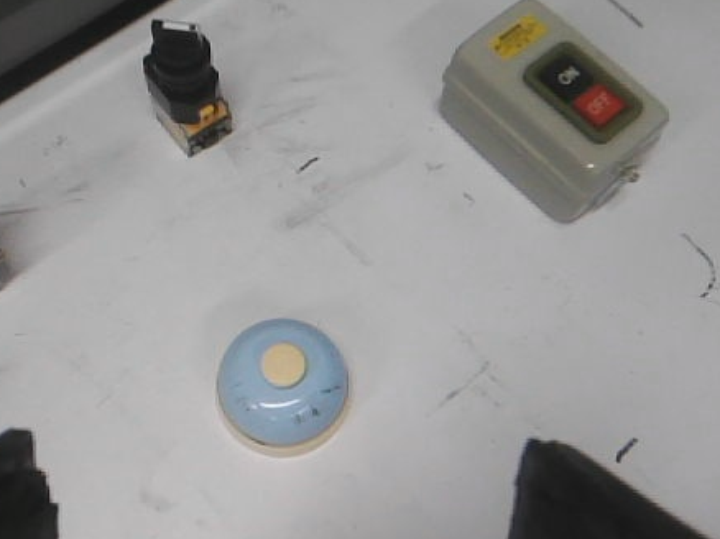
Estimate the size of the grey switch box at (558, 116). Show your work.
Actual span ≈ 10.4 cm
Edge pixels: (470, 36), (627, 179)
Span in pixels = √((627 − 470)² + (179 − 36)²) = 212 px
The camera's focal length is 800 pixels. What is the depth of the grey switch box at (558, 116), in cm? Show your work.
Depth = focal length × actual span ÷ span in pixels = 800 × 10.4 ÷ 212 = 39.2 cm
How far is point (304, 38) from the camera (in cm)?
45.9
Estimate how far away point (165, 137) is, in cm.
43.3
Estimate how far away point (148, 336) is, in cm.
39.2
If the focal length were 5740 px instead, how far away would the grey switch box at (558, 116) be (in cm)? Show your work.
Depth = focal length × actual span ÷ span in pixels = 5740 × 10.4 ÷ 212 = 281.6 cm
